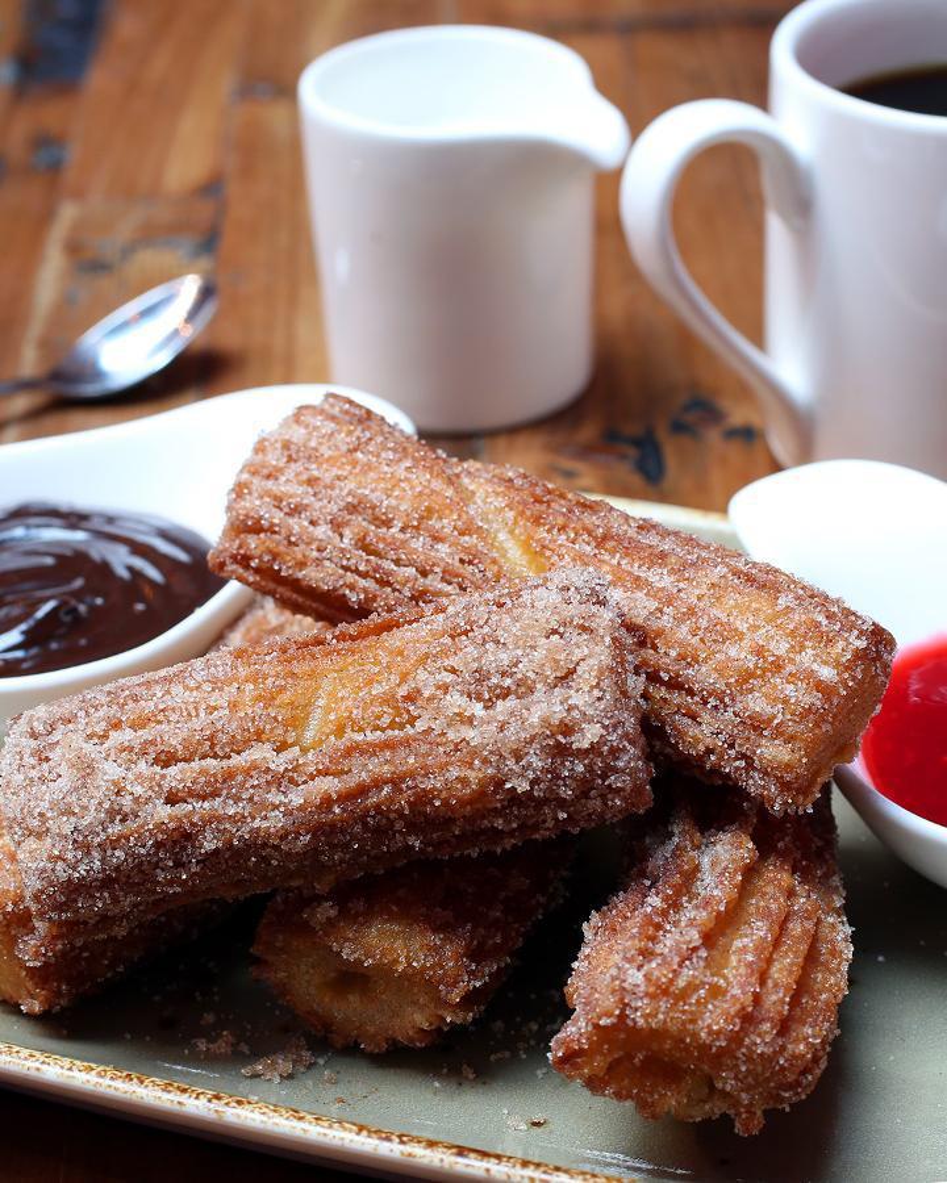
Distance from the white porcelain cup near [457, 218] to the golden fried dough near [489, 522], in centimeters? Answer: 12.6 cm
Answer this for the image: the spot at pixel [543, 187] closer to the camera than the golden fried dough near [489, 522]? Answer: Nope
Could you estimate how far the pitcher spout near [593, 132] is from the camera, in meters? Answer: 0.490 m
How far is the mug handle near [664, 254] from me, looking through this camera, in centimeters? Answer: 47.4 cm
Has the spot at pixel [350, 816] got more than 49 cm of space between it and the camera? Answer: Nope
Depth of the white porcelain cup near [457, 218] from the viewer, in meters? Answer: 0.500 m
